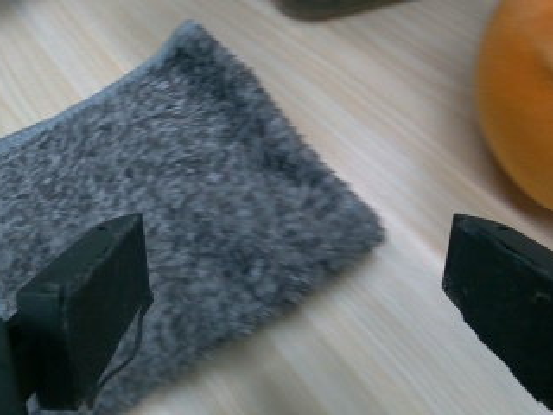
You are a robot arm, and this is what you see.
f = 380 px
Has the point at (244, 102) got more than 9 centimetres of space between it and the camera? Reply YES or NO.
=> YES
How far does the point at (52, 388) sit from the point at (273, 170) in centimeters? Tell me briefly.
=> About 11.3 centimetres.
Distance to the point at (139, 37) exceeds distance to the point at (187, 26) by how much in centimeters? Tell me briefly.
=> That's about 5.2 centimetres.
From the point at (265, 367), how far is the point at (187, 26) in centimeters? Tell me briefly.
=> About 15.3 centimetres.
What's the camera's distance to the point at (543, 355) in centimeters? Tell me briefly.
=> 6.8 centimetres from the camera.
Where along the depth axis is the point at (273, 170), counting from the camera in centimeters? Tell me briefly.
=> Looks like 15.9 centimetres.
Which is nearer in depth, the point at (265, 367) or the point at (52, 388)? Tell me briefly.
=> The point at (52, 388) is closer.
